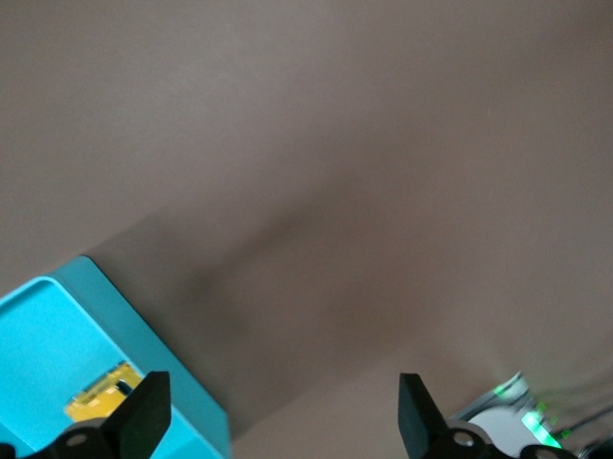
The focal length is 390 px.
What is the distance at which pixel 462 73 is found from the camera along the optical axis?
488mm

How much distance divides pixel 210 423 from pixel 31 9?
484 millimetres

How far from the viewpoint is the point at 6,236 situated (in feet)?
1.43

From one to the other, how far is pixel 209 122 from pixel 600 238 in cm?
61.2

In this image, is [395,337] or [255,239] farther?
[395,337]

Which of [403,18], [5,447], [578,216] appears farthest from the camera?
[578,216]

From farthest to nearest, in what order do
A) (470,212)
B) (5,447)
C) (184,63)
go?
(470,212) > (184,63) > (5,447)

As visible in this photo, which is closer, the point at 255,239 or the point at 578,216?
the point at 255,239

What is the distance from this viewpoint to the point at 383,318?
56.0cm

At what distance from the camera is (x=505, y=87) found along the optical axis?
504mm

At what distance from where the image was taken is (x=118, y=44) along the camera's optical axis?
0.41 m

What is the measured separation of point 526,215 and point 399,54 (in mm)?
299

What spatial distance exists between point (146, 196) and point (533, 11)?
53.1 centimetres

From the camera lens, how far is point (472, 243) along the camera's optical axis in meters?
0.56

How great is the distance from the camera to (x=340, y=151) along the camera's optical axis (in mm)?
484

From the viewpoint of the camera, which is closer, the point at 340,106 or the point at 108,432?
the point at 108,432

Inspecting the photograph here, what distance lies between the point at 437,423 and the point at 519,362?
0.63m

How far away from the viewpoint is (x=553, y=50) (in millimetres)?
504

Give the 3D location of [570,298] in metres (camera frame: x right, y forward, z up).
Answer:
(0.431, 0.621, -0.114)

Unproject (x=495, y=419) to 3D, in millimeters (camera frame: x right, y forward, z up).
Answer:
(301, 603, -303)

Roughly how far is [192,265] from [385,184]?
0.883 ft

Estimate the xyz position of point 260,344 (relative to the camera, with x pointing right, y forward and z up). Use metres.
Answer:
(-0.064, 0.532, -0.159)

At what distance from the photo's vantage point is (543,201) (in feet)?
1.84
